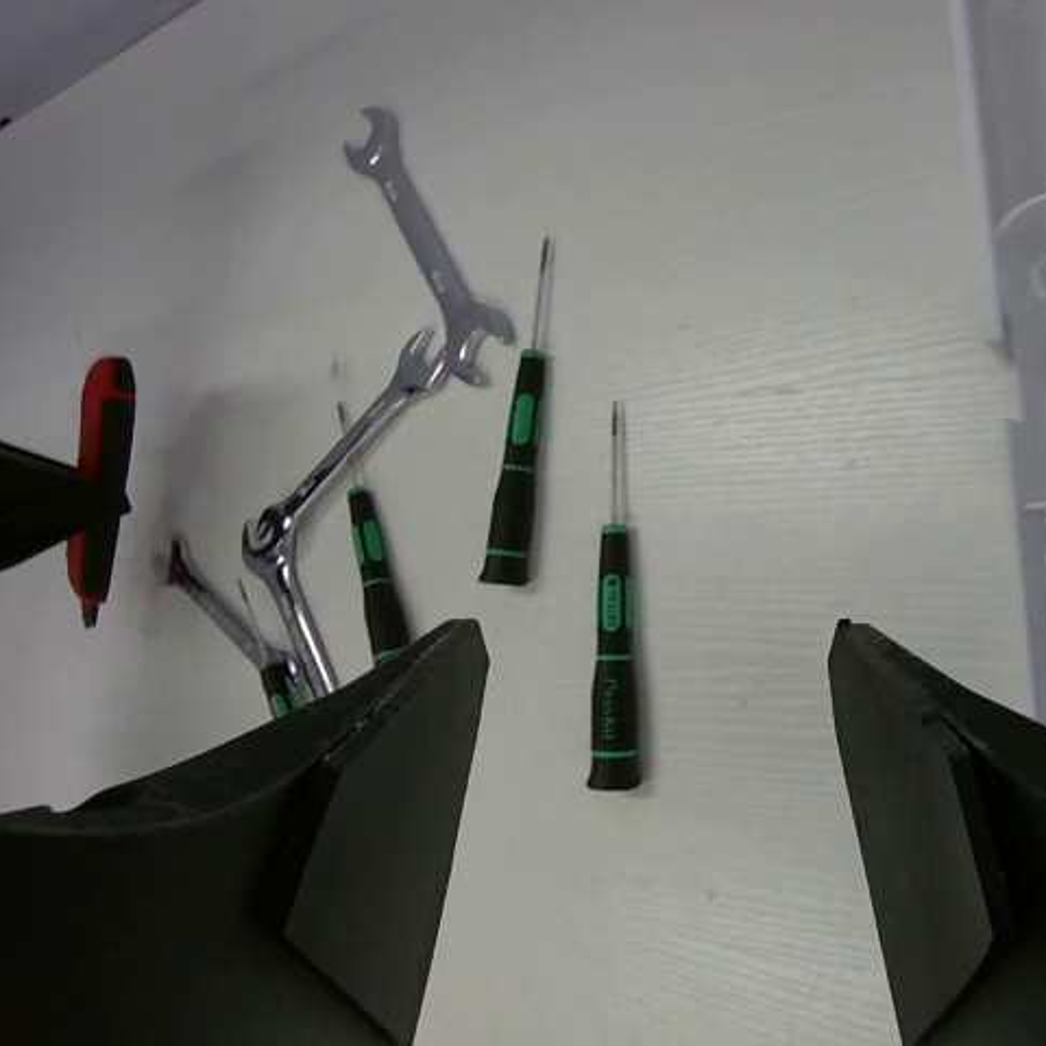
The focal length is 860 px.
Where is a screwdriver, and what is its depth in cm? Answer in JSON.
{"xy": [613, 676], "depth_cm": 31.5}
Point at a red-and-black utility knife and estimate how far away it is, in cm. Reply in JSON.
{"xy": [110, 391], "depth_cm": 43.7}
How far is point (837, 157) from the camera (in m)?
0.29
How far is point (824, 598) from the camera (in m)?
0.28
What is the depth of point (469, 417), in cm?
37.9
